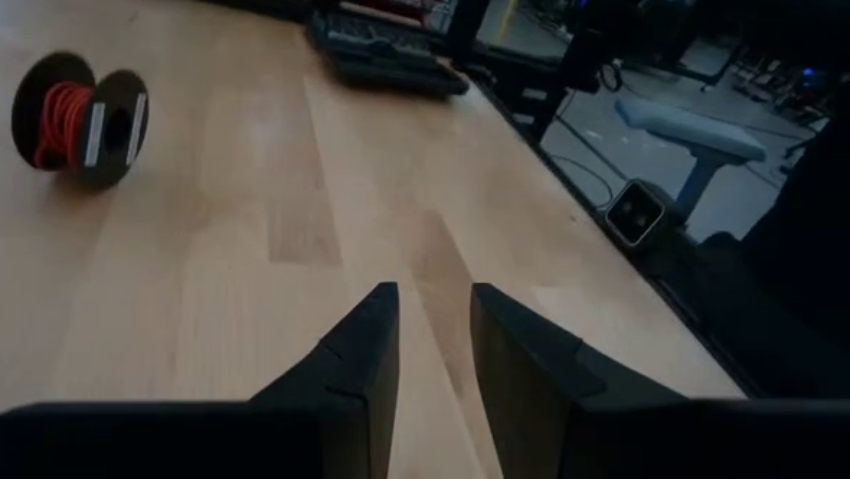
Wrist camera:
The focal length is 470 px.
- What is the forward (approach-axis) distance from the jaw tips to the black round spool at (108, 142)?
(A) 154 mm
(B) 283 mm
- (A)
